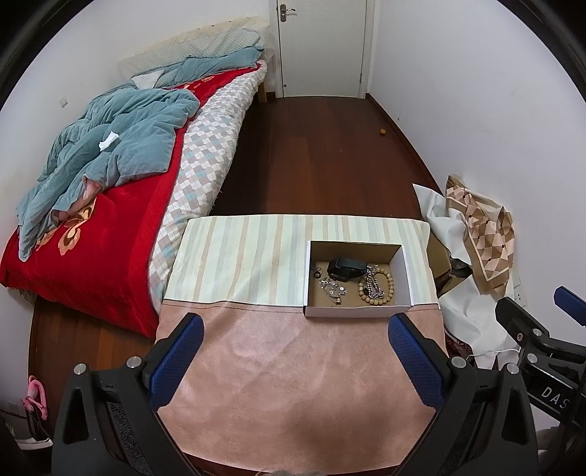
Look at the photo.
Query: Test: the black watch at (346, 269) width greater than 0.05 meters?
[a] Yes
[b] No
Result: [a] Yes
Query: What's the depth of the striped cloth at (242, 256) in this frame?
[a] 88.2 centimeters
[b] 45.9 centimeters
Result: [b] 45.9 centimeters
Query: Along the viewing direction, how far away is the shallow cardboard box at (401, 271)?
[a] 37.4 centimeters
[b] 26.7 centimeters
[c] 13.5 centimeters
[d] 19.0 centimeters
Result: [a] 37.4 centimeters
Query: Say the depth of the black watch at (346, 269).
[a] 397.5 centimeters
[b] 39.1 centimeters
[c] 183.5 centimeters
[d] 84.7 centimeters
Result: [b] 39.1 centimeters
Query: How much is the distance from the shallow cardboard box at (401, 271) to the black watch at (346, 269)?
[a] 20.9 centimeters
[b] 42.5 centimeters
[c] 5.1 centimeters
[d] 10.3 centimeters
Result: [d] 10.3 centimeters
